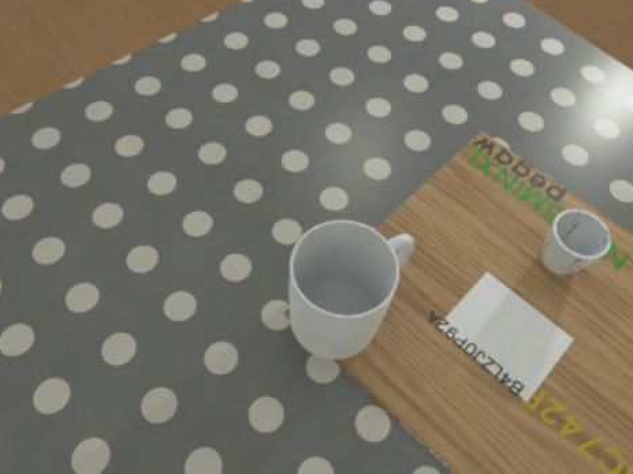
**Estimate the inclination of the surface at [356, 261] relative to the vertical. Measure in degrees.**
1

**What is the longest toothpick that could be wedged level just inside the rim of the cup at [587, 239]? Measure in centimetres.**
4.5

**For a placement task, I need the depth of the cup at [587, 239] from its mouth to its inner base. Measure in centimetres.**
4.0

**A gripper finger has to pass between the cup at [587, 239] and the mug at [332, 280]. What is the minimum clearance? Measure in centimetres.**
12.9

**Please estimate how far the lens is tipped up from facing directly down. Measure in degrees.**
31

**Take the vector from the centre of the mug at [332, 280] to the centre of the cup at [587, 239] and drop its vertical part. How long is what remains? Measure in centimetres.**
22.3

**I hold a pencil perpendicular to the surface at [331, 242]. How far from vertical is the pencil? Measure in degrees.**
89

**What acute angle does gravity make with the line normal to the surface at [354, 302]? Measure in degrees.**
0

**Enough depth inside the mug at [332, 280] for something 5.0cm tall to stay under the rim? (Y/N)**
Y

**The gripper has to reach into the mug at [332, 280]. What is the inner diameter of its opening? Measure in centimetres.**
7.6

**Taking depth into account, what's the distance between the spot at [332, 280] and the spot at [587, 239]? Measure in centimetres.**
23.6

